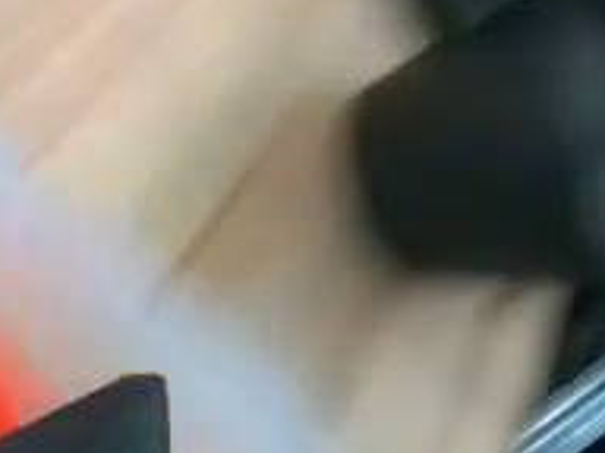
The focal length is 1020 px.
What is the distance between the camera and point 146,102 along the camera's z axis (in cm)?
34.0

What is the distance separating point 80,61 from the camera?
32.3 centimetres

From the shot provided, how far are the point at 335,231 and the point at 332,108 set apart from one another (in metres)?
0.051

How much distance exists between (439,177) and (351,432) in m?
0.101

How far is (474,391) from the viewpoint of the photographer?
45.2 centimetres

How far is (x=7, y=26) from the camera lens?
30.5 centimetres

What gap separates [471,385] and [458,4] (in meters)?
0.170

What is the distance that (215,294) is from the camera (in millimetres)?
343

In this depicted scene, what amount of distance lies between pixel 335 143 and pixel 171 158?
87 millimetres

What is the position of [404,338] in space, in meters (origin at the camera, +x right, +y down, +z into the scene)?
(0.043, 0.046, 0.421)

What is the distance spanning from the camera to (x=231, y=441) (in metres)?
0.334

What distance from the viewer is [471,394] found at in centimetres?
44.9

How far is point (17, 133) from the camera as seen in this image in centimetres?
29.8

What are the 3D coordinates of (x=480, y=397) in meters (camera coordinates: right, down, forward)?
(0.081, 0.078, 0.455)

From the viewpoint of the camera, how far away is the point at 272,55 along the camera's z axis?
39.3 cm

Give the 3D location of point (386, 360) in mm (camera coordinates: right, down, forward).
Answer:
(34, 54, 409)
